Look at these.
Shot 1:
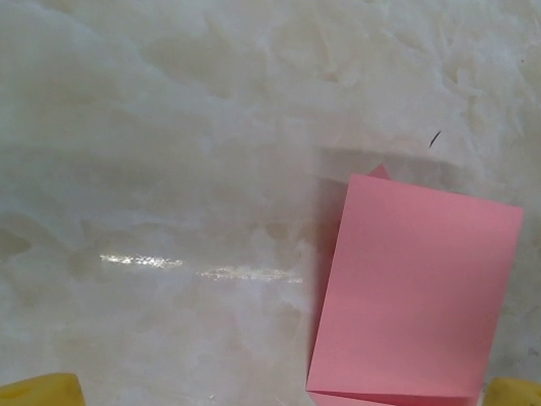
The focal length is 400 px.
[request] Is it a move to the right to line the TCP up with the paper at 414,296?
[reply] Yes.
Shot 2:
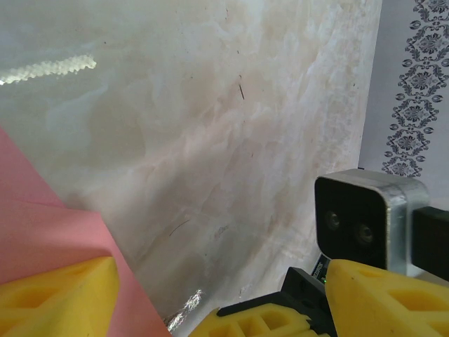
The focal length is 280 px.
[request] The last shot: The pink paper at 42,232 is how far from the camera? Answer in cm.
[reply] The depth is 7.5 cm.
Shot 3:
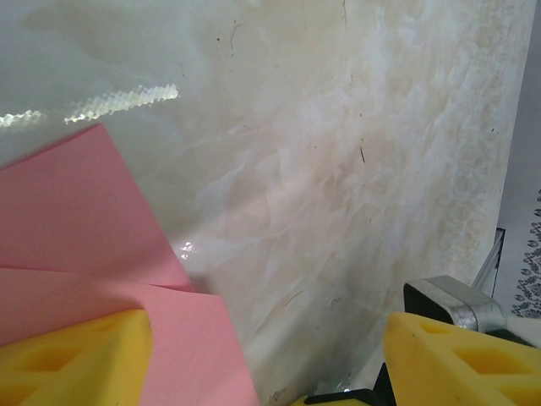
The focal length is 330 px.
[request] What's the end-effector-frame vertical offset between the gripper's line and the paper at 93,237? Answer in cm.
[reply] It's 3.0 cm up.
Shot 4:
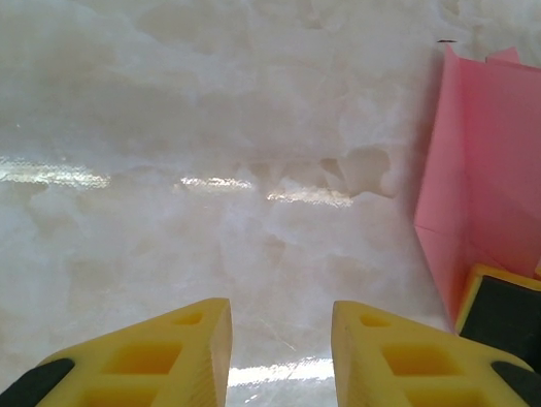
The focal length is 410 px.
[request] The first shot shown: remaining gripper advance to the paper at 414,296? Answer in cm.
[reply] About 8.3 cm along the axis.
